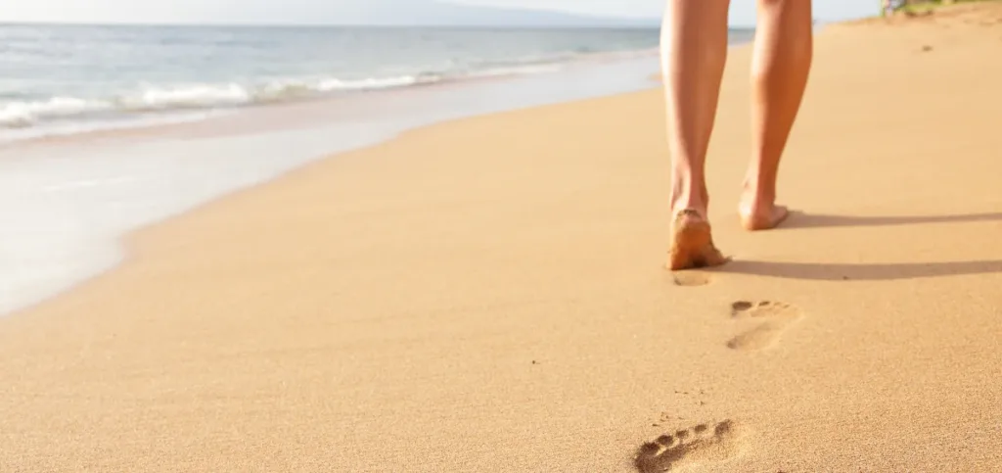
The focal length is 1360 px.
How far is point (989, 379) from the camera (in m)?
2.863
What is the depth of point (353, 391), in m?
3.053
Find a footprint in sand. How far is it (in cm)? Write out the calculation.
Location: (761, 323)
Opposite edges: (727, 342), (798, 308)
Size in the image = √((798 - 727)² + (342 - 308)²) = 79 px
Actual size ≈ 19.0 cm
Depth = focal length × actual size / size in the image = 1360 × 19.0 / 79 = 327.1 cm
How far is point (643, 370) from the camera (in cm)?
304.7
